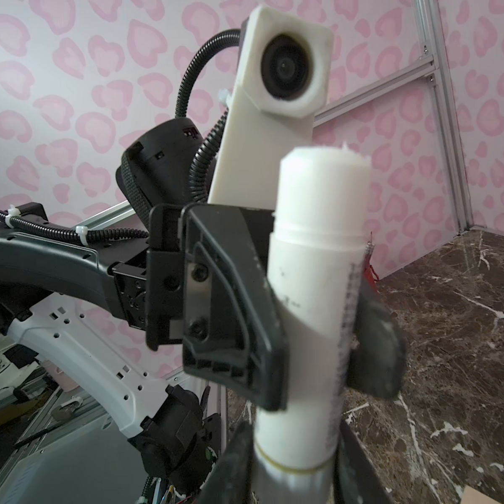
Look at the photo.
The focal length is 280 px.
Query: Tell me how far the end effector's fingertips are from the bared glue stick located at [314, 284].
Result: ~5.2 cm
